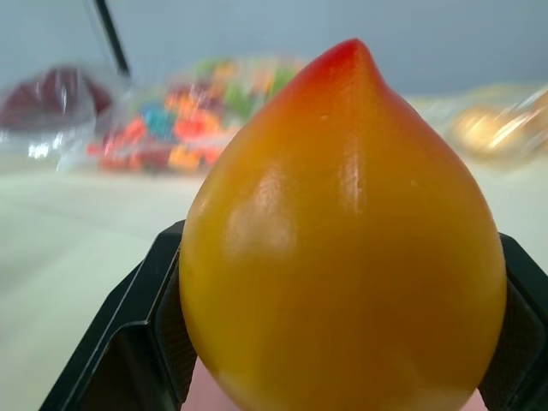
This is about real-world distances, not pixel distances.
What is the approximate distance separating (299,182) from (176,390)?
0.151 feet

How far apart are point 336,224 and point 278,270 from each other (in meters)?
0.012

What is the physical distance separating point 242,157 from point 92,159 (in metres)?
0.390

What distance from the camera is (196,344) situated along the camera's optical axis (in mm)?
64

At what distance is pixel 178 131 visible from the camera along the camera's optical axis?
0.403 meters

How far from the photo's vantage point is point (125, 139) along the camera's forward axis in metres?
0.399

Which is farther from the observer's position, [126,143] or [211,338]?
[126,143]

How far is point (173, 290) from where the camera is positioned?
6.4 centimetres

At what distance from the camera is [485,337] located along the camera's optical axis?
58 millimetres

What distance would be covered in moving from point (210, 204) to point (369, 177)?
1.12 inches

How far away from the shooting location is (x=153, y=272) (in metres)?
0.066

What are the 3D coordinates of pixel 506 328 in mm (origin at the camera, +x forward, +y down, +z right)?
(64, 24, 46)

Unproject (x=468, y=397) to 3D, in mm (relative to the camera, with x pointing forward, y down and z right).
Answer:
(63, 37, 38)

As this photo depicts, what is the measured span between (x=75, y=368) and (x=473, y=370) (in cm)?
6.8

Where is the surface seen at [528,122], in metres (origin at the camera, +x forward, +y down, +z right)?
(0.334, -0.084, 0.261)

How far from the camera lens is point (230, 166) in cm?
6.3

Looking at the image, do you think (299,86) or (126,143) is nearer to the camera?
(299,86)

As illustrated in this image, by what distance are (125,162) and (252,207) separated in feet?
1.185

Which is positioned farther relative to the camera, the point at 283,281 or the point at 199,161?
the point at 199,161

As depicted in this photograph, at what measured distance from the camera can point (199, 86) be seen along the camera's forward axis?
476 millimetres

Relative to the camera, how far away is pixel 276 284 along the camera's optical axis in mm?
55
